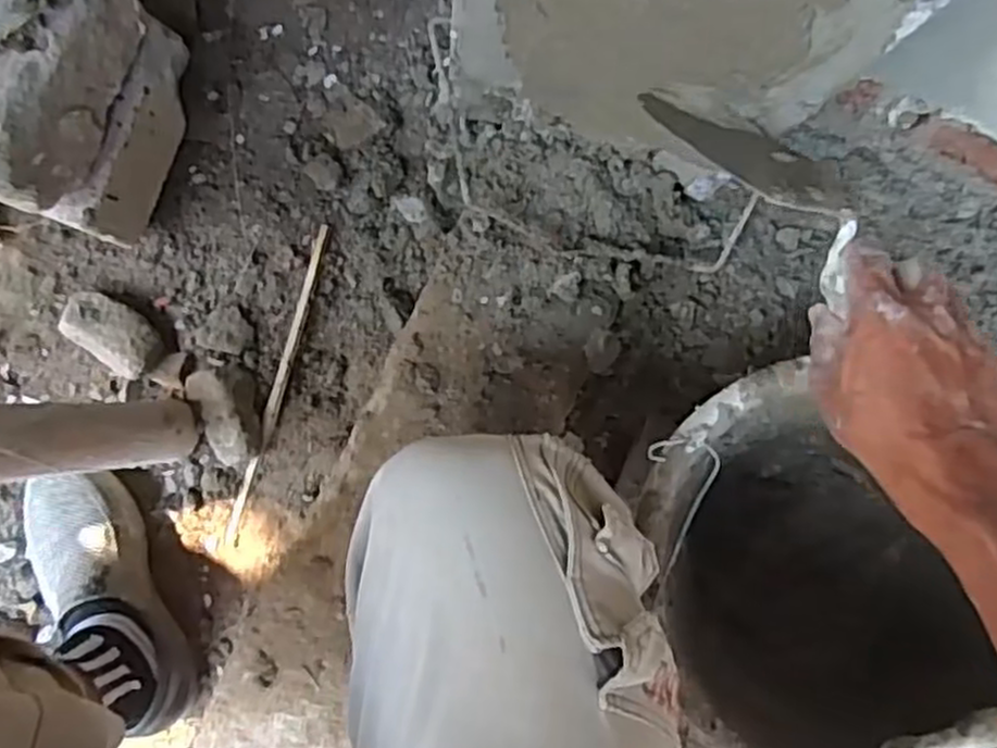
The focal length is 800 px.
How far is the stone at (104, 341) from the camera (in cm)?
79.2
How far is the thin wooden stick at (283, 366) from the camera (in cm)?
79.9
